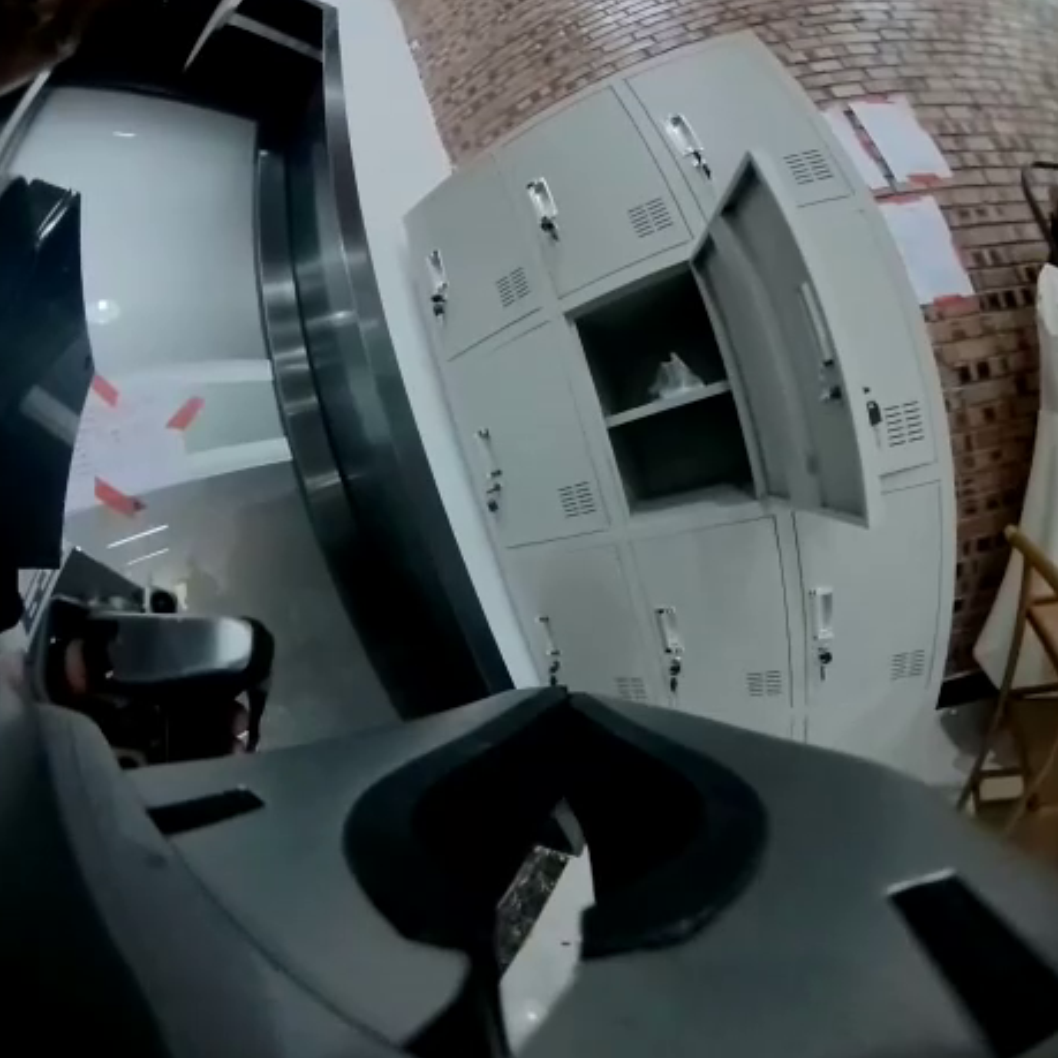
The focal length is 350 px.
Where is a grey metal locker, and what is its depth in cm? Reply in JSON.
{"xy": [524, 448], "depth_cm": 72.0}
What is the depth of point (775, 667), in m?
0.61
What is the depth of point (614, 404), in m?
0.87
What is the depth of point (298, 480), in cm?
65.9
